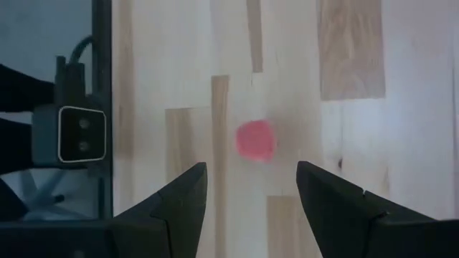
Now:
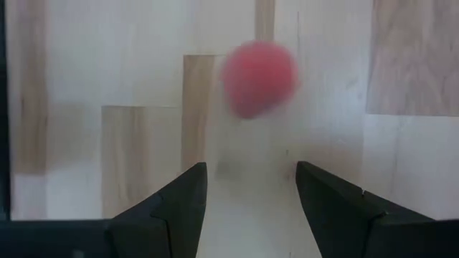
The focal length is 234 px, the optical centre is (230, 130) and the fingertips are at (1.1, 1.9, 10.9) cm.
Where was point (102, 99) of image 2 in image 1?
[164, 104]
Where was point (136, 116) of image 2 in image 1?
[185, 114]
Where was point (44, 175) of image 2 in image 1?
[132, 158]
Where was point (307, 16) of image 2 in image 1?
[281, 51]
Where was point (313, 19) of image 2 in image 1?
[284, 52]
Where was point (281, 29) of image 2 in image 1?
[266, 59]
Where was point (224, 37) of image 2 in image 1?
[234, 65]
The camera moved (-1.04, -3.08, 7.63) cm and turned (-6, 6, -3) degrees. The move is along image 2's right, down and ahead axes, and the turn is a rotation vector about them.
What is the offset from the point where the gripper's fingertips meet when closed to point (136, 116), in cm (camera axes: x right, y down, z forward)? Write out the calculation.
Match in image 1: (185, 114)
Lens distortion: small
Without the rotation = (185, 114) rotated by (6, -6, 3) degrees = (160, 85)
Shift in y = 85 − 116 = -31 px
Pixels from centre = 85 − 130 = -45 px
Depth = (focal length × move down − pixels from centre × move ahead) ÷ shift = (234 × (-3.08) − (-45) × 7.63) ÷ (-31) = (-720.72 − (-343.35)) ÷ (-31) = -377.37 ÷ (-31) = 12.2 cm
Right of the camera = (x − centre x) × depth ÷ focal length = (136 − 230) × 12.2 ÷ 234 = -4.9 cm
Down from the camera = (y − centre y) × depth ÷ focal length = (116 − 130) × 12.2 ÷ 234 = -0.7 cm
From the fingertips = (right, down, depth) − fingertips = (-4.9, -0.7, 12.2) − (1.1, 1.9, 10.9) = (-6.0, -2.6, 1.3) cm
Would the fingertips close on that exact spot? no
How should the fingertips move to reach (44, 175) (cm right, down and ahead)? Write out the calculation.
Match in image 1: (132, 158)
Lens distortion: small
Without the rotation = (132, 158) rotated by (6, -6, 3) degrees = (102, 128)
Shift in x = 102 − 44 = 58 px
Pixels from centre = 102 − 230 = -128 px
Depth = (focal length × move right − pixels from centre × move ahead) ÷ shift = (234 × (-1.04) − (-128) × 7.63) ÷ 58 = (-243.36 − (-976.64)) ÷ 58 = 733.28 ÷ 58 = 12.6 cm
Right of the camera ≈ -10.2 cm
Down from the camera ≈ 2.5 cm
From the fingertips = (right, down, depth) − fingertips = (-10.2, 2.5, 12.6) − (1.1, 1.9, 10.9) = (-11.3, 0.6, 1.7) cm
Would the fingertips close on that exact spot? no
